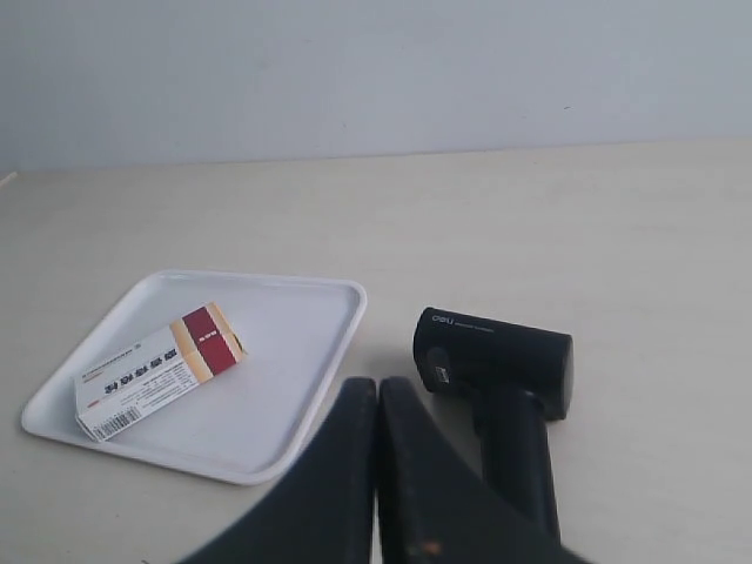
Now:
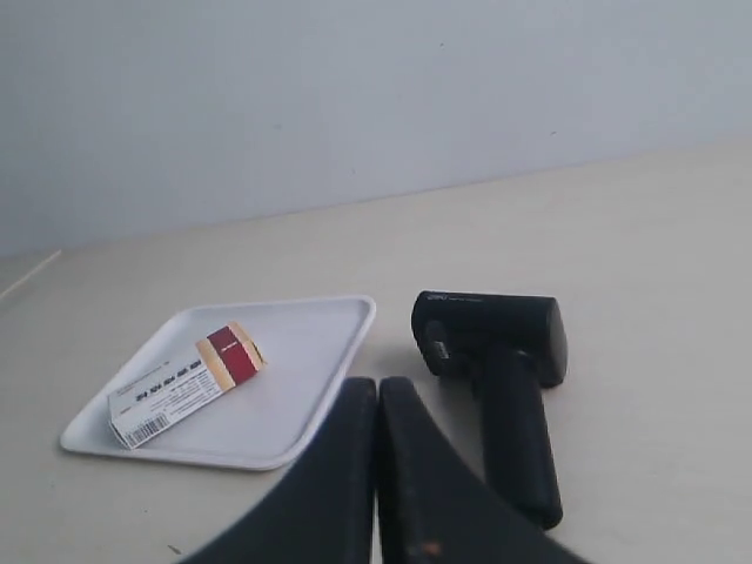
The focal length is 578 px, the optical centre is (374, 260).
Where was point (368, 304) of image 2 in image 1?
[358, 294]
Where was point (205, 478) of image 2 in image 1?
[181, 485]
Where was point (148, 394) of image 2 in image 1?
[119, 385]
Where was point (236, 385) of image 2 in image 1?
[214, 377]
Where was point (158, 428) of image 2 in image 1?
[129, 421]
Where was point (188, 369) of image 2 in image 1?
[162, 359]
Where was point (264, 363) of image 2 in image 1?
[245, 354]
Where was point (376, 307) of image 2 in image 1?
[367, 298]
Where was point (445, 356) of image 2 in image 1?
[445, 380]
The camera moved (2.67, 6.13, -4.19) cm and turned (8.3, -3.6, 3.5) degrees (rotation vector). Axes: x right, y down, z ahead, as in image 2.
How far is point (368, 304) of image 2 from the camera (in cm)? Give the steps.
In image 1: (358, 294)
Lens distortion: small
With the camera's turn undone = (358, 294) rotated by (-8.3, 3.6, -3.5) degrees = (399, 379)
Disparity in y = 379 − 304 = 75 px
Pixels from centre = 379 − 260 = 119 px
Depth = (focal length × move down − pixels from centre × move ahead) ÷ disparity = (578 × 6.13 − 119 × (-4.19)) ÷ 75 = (3543.14 − (-498.61)) ÷ 75 = 4041.75 ÷ 75 = 53.9 cm
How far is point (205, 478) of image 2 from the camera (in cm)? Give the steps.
In image 1: (181, 485)
Lens distortion: small
With the camera's turn undone = (181, 485) rotated by (-8.3, 3.6, -3.5) degrees = (226, 594)
Disparity in y = 594 − 478 = 116 px
Pixels from centre = 594 − 260 = 334 px
Depth = (focal length × move down − pixels from centre × move ahead) ÷ disparity = (578 × 6.13 − 334 × (-4.19)) ÷ 116 = (3543.14 − (-1399.46)) ÷ 116 = 4942.6 ÷ 116 = 42.6 cm
